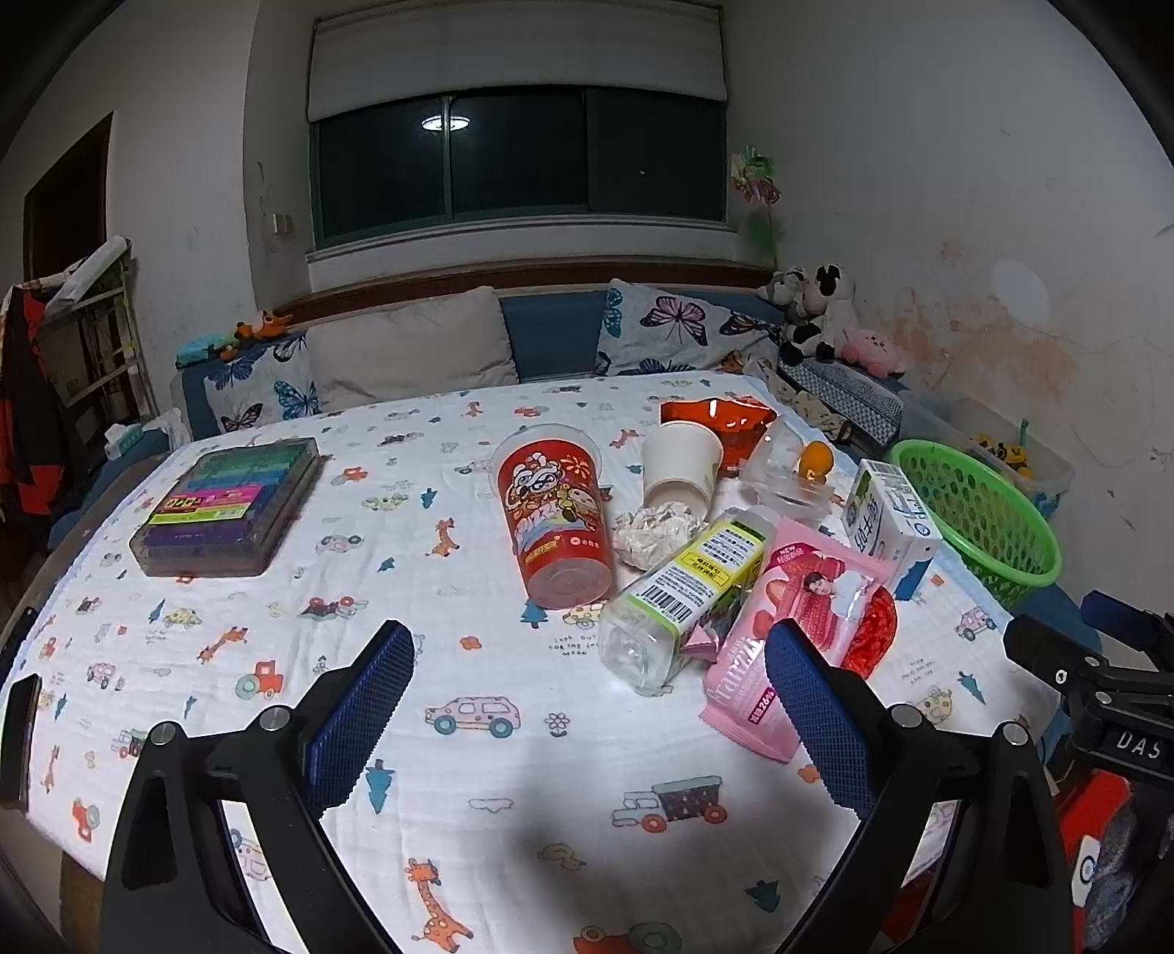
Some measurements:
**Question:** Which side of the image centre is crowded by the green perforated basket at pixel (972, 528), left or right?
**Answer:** right

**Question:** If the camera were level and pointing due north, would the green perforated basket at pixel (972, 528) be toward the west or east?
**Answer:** east

